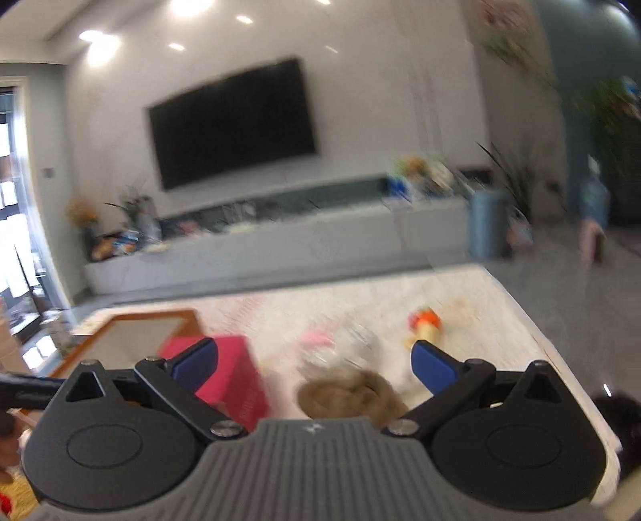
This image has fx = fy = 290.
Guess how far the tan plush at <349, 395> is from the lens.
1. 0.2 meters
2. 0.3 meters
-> 2
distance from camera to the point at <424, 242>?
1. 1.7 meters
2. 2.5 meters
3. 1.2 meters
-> 1
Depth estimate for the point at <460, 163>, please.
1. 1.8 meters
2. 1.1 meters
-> 1
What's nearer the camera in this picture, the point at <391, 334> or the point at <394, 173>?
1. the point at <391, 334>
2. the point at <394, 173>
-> 1
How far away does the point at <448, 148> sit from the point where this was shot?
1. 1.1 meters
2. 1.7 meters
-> 2
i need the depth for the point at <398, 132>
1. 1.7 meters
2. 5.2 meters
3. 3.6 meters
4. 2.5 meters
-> 1
